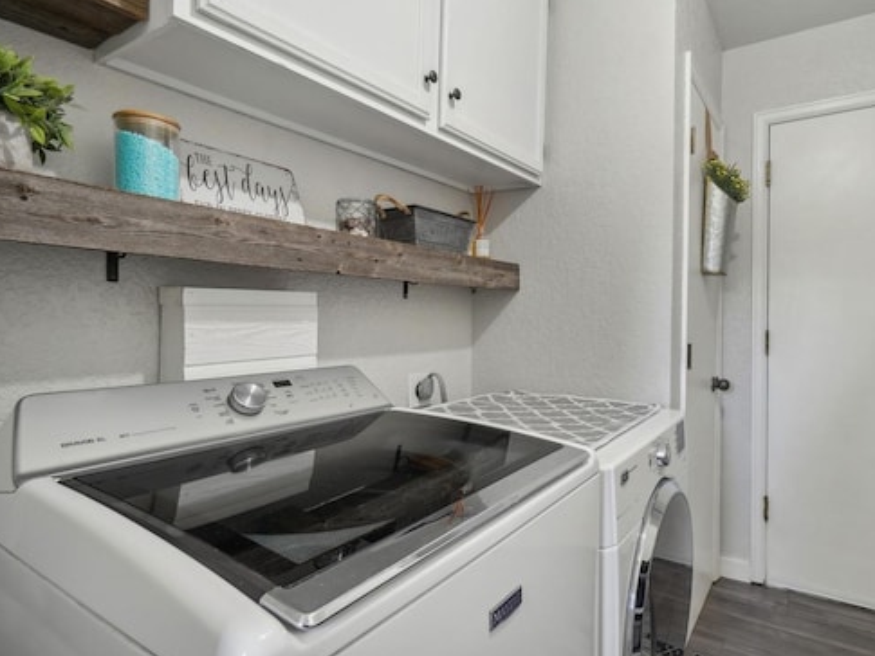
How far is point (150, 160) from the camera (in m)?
0.89
